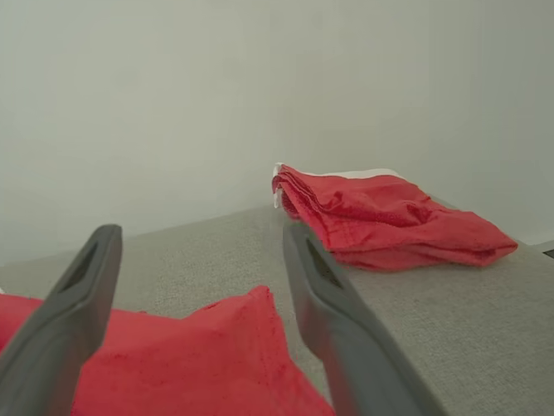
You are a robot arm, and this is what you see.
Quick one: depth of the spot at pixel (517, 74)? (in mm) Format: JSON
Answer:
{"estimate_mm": 708}
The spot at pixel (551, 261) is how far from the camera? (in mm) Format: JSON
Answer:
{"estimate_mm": 356}
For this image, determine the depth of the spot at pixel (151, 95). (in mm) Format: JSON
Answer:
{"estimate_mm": 556}
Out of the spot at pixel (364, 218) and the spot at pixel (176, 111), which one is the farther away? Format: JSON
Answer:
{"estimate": "spot at pixel (176, 111)"}
